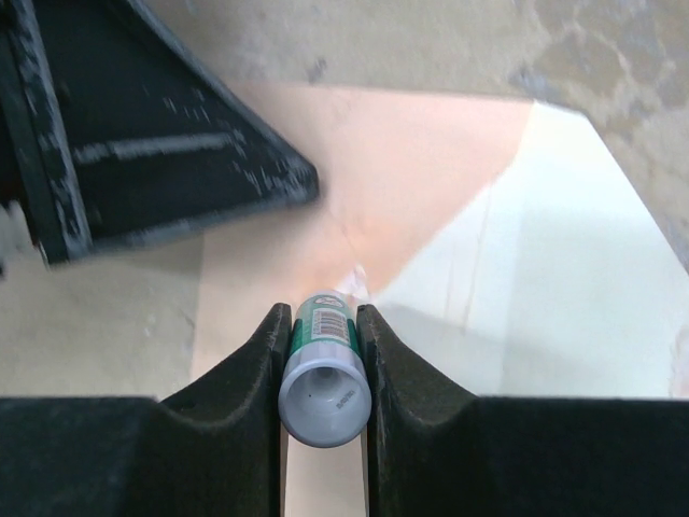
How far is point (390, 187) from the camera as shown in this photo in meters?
0.167

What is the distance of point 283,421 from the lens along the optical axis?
10.0 cm

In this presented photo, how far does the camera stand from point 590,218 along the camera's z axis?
0.167 m

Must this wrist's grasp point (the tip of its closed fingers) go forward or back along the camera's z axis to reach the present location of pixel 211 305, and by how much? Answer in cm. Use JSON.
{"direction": "forward", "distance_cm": 2.1}

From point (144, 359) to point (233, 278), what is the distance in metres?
0.046

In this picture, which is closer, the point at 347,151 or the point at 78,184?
the point at 78,184

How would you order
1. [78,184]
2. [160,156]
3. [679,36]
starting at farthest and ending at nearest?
[679,36]
[160,156]
[78,184]

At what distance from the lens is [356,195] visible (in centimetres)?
16.7

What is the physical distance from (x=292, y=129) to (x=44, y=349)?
12.5 cm

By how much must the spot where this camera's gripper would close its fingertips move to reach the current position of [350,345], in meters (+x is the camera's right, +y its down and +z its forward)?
(0.008, -0.007, -0.034)

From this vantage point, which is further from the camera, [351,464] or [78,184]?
[351,464]

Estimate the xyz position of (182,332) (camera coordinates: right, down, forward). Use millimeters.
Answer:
(-60, 27, 171)

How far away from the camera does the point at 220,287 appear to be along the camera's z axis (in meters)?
0.169

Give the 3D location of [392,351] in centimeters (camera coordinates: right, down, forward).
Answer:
(1.2, 2.3, 11.7)

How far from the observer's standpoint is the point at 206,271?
0.169 meters

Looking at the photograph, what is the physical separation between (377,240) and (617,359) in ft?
0.313

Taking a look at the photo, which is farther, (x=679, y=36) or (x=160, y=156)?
(x=679, y=36)

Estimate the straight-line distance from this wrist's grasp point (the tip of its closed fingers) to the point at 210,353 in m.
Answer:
0.049

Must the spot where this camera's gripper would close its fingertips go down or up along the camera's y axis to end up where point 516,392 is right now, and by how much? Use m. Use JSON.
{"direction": "down", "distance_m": 0.020}

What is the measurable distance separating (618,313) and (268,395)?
0.133 meters

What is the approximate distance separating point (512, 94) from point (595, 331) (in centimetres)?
8.9

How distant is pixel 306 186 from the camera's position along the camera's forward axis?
155 mm

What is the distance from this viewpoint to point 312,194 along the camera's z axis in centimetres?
15.8

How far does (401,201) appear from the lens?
6.57 inches

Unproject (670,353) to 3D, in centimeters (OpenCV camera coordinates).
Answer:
(11.6, 3.4, 16.8)

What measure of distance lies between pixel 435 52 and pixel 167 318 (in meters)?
0.137

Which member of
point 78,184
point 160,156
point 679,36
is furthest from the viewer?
point 679,36
